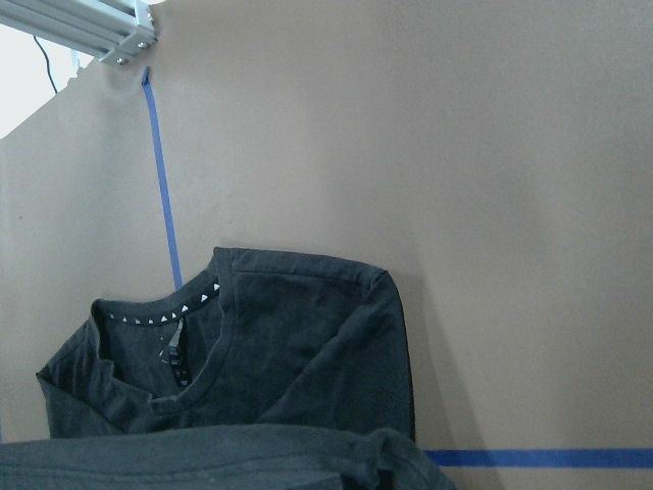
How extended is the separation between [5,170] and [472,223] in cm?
61.1

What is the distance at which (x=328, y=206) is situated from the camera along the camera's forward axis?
334 millimetres

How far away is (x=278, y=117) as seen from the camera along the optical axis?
14.25 inches

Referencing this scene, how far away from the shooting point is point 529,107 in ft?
0.862

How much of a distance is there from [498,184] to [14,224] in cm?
59.2

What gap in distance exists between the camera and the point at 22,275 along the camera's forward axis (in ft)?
1.913

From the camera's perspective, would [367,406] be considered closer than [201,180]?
Yes

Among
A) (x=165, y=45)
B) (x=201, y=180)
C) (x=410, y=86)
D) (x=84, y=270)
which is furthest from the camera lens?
(x=84, y=270)

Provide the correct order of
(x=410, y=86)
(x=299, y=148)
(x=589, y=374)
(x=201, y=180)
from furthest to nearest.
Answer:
(x=201, y=180), (x=299, y=148), (x=410, y=86), (x=589, y=374)

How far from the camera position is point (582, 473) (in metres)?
0.244

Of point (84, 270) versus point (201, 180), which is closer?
point (201, 180)

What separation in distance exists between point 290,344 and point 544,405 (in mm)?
172

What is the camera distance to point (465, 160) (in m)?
0.282

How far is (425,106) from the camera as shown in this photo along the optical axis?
29.6 centimetres

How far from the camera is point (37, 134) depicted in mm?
569

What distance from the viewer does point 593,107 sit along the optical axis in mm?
245

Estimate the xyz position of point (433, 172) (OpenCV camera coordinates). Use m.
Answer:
(0.065, -0.044, 0.293)

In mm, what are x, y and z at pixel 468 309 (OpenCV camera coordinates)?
(83, 39, 279)

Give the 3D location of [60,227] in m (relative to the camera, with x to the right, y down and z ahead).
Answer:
(-0.303, -0.019, 0.535)

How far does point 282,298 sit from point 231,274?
0.180 ft

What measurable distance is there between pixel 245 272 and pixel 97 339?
0.697ft

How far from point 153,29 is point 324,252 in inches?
10.84
